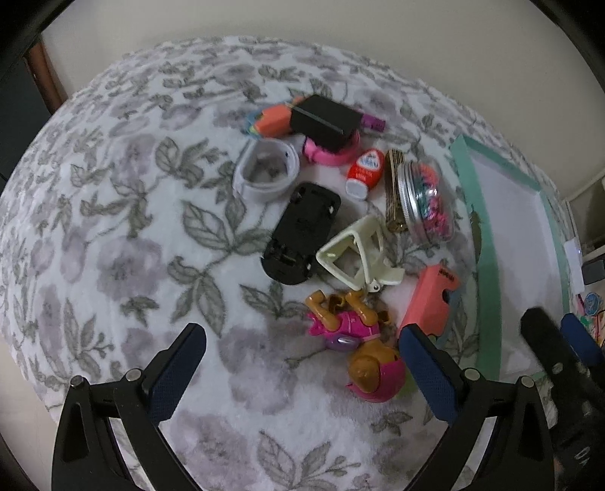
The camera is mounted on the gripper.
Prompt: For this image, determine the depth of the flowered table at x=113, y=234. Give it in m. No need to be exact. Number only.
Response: 0.15

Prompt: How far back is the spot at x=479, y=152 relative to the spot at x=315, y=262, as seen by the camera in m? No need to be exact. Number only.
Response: 0.08

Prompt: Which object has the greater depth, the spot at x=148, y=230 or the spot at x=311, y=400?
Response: spot at x=148, y=230

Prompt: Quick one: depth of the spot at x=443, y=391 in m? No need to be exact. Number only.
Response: 0.06

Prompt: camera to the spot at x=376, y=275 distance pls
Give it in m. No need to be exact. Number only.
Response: 0.14

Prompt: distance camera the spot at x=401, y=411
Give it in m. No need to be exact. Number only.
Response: 0.14

